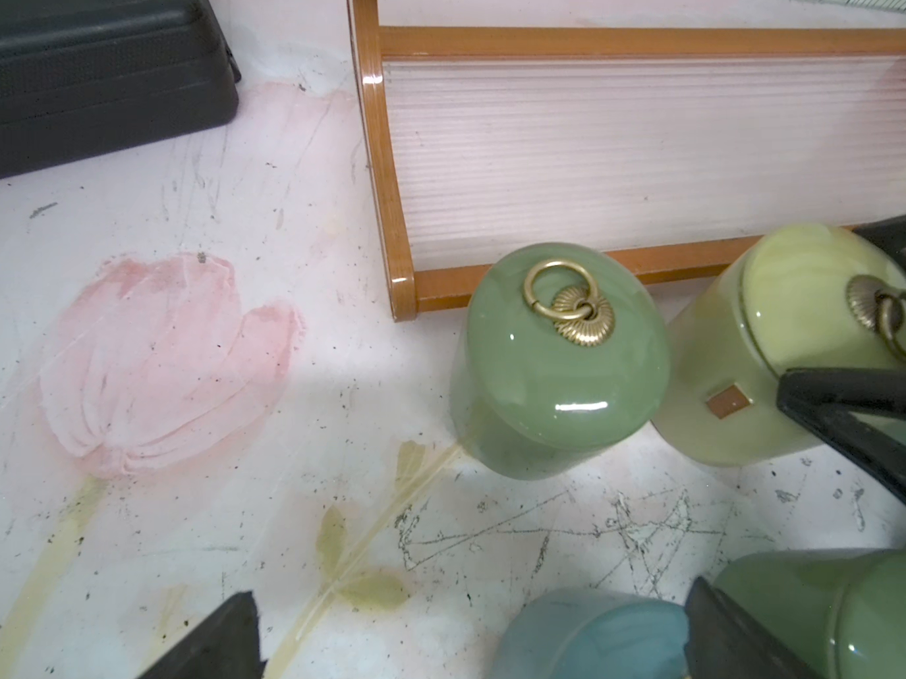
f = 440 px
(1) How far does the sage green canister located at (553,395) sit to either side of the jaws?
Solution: right by 0.024 m
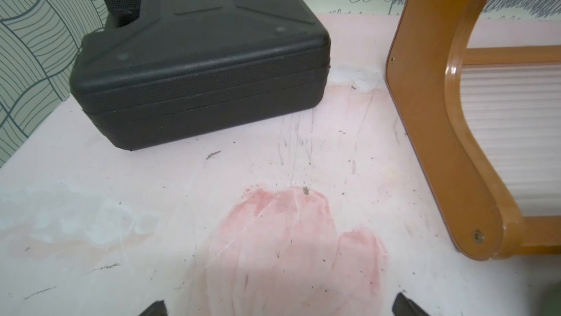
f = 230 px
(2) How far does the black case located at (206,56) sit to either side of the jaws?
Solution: left by 0.052 m
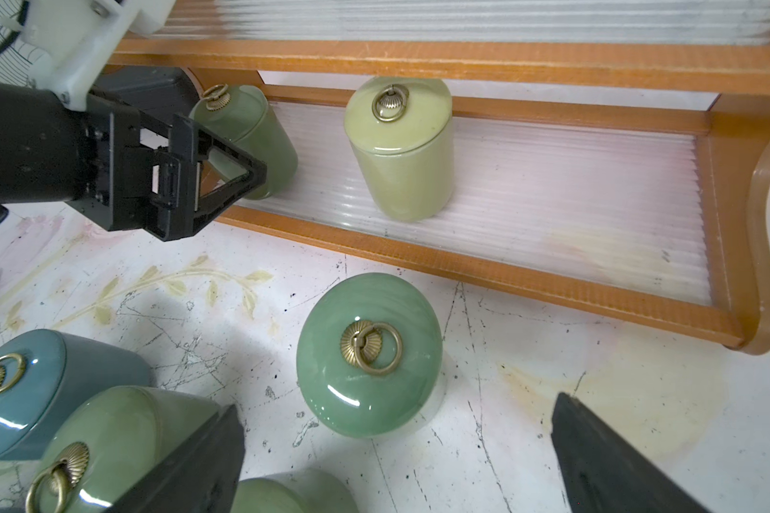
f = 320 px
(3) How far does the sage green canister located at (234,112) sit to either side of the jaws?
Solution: left by 0.136 m
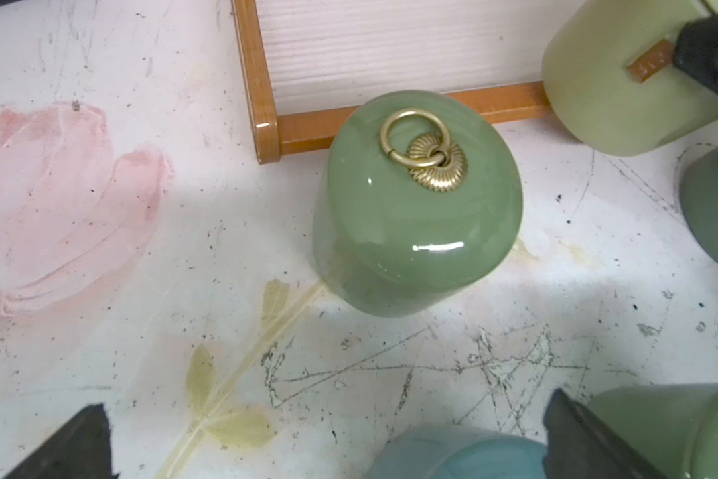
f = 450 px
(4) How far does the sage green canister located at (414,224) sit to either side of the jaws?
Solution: right by 0.028 m
